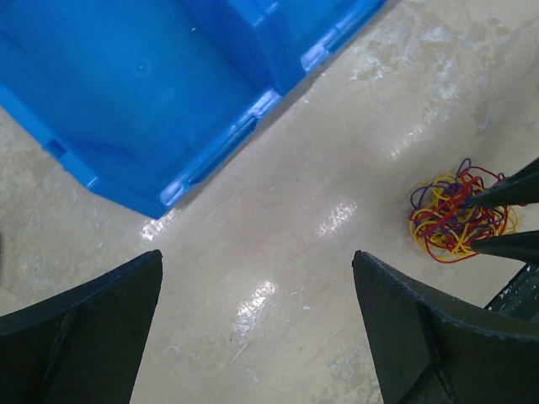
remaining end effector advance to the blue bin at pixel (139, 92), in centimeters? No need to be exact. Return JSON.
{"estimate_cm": 20}
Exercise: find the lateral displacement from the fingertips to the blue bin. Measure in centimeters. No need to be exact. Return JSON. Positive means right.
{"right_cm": -11}
